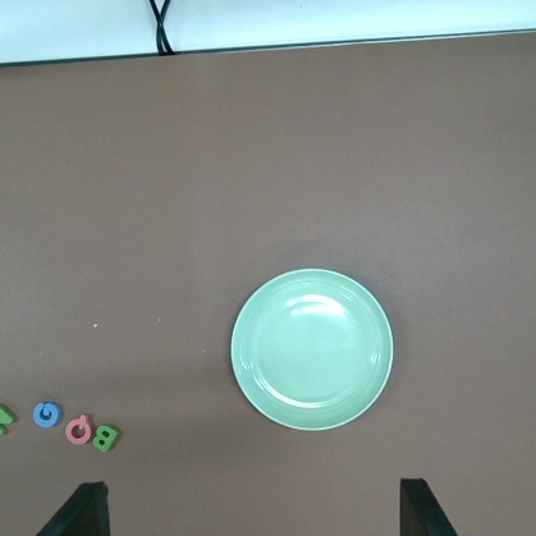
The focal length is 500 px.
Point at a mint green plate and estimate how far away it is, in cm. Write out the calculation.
Position in the image: (312, 348)
Edges: (230, 349), (393, 349)
Apparent span = 393 - 230 = 163 px
True span: about 19.8 cm
Depth = focal length * true span / apparent span = 500 * 19.8 / 163 = 60.7 cm
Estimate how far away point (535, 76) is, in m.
0.623
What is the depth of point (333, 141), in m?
0.626
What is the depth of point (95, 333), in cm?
63.1
